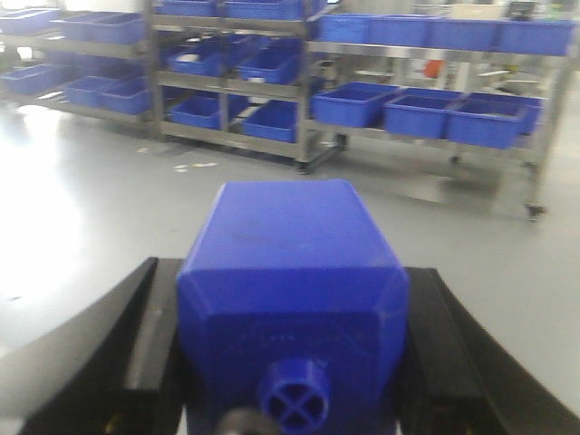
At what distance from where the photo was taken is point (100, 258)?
81.88 inches

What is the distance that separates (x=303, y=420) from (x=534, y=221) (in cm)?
264.5

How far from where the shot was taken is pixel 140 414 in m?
0.08

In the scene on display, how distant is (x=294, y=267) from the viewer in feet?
0.29

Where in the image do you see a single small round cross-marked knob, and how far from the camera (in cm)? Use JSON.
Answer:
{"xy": [292, 395], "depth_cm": 8.5}

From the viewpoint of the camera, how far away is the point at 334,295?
85 mm

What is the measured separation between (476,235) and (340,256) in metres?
2.36

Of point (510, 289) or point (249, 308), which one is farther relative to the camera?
point (510, 289)

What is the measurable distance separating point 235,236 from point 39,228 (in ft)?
8.23

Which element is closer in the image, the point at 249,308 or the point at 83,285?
the point at 249,308

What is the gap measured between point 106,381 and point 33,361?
0.01 meters

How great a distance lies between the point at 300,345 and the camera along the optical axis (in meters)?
0.09

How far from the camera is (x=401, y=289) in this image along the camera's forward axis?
8.9 centimetres

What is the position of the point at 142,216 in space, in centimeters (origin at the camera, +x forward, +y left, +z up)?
(246.7, 73.4, -9.8)

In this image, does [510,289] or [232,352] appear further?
[510,289]

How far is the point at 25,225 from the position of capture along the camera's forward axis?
234.8 centimetres

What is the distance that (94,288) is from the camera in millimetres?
1881

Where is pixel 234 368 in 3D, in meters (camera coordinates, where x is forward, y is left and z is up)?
(0.086, 0.008, -0.032)
